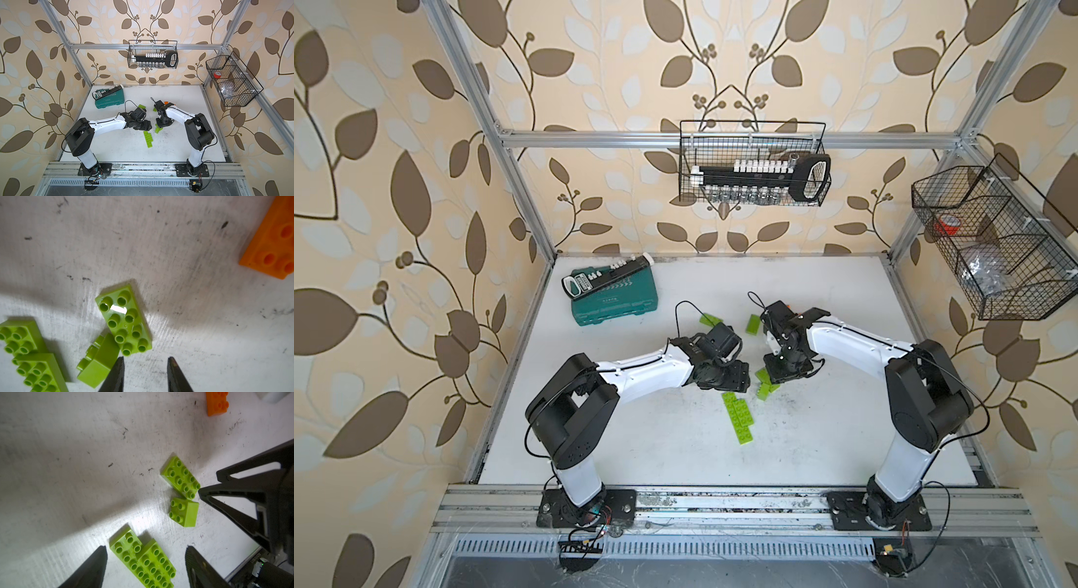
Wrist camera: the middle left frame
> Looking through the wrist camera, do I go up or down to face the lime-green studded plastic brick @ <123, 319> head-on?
up
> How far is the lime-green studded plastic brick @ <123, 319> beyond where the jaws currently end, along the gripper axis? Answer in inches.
1.0 inches
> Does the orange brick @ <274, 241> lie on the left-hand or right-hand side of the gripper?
right
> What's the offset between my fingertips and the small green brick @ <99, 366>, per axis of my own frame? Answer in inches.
left by 1.6 inches, down by 0.1 inches, forward by 0.0 inches
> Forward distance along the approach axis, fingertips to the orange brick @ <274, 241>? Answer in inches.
1.1 inches
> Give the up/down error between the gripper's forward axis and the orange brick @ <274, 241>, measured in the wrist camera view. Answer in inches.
up by 3.3 inches
